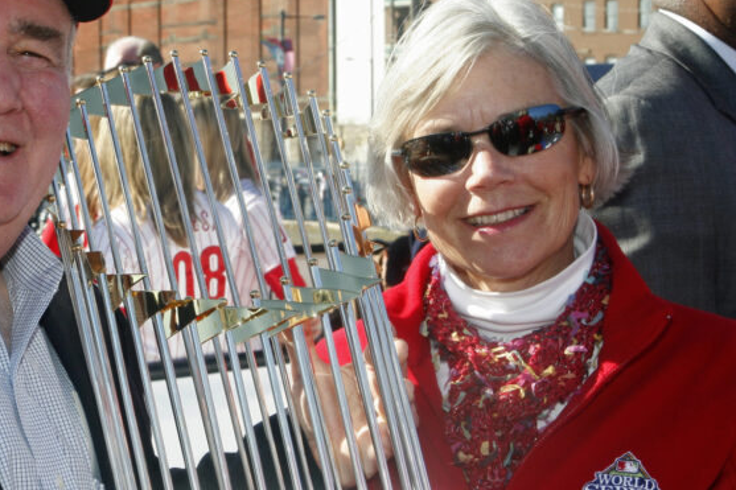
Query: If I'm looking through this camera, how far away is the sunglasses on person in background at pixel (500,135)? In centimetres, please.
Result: about 106.0 centimetres
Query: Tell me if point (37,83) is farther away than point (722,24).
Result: no
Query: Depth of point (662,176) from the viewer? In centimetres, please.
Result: about 118.9 centimetres
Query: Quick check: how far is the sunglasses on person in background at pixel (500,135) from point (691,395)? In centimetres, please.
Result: about 23.3 centimetres
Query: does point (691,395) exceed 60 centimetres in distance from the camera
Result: yes
